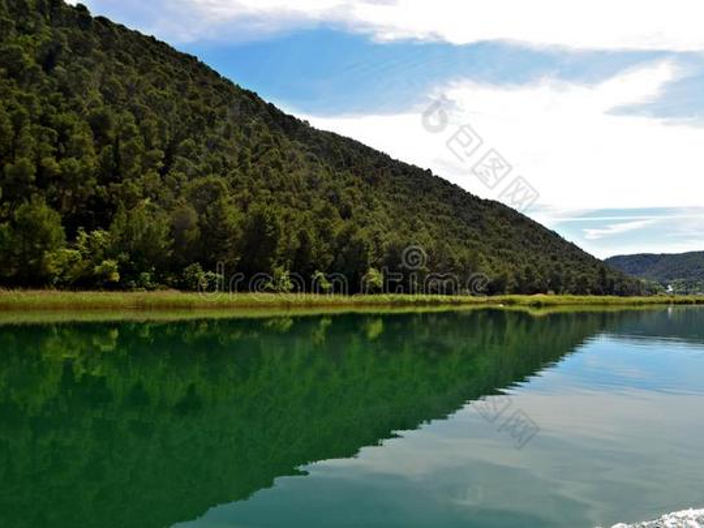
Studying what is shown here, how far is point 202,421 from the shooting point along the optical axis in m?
15.4

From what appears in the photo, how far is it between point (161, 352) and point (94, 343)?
4446mm

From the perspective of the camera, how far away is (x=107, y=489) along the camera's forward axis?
10.4 meters

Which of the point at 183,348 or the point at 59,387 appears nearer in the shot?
the point at 59,387

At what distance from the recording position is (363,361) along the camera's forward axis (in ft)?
92.0

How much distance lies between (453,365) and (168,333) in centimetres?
1774

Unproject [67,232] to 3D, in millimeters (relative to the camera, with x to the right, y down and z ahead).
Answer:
(-31777, -3484, 71568)

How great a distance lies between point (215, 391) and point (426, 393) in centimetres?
674

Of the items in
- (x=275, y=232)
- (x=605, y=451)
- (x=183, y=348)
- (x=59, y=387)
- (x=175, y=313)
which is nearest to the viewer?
(x=605, y=451)

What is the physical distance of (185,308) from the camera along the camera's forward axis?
57.7 m

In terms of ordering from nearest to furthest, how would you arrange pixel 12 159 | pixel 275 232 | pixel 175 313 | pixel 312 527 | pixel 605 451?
pixel 312 527 → pixel 605 451 → pixel 175 313 → pixel 12 159 → pixel 275 232

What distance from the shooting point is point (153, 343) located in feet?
103

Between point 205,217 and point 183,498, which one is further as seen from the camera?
point 205,217

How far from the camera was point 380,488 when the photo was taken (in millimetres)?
10943

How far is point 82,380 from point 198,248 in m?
52.8

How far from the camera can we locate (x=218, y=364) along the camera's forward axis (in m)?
25.5

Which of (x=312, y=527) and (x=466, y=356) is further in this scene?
(x=466, y=356)

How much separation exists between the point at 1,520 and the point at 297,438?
6.56 meters

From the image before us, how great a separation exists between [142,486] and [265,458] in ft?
8.80

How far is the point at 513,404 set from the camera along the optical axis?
1917 centimetres

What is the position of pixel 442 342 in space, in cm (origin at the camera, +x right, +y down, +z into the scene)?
(551, 476, 3888)

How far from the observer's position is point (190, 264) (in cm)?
7107

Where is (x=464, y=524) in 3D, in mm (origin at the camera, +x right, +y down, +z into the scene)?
(1659, 3837, 9415)
